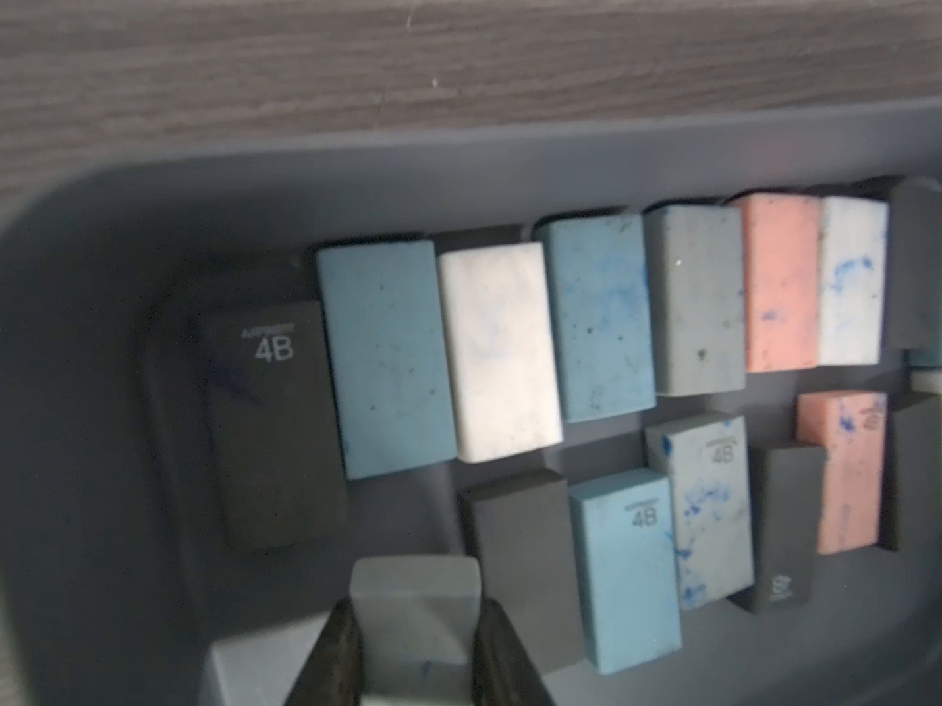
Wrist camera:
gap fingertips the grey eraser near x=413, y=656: 0.5 inches
